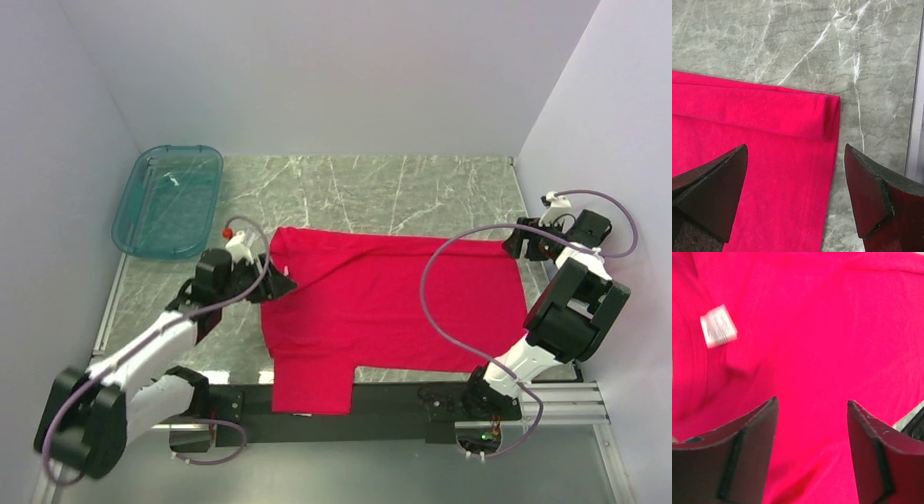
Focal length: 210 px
**Question:** What's the along-axis gap between the gripper tips and the shirt at <837, 331>?
**Answer:** 175 mm

**Question:** Left or right: which way must the jaws travel to line up with the shirt at <837, 331>?
**Answer:** Right

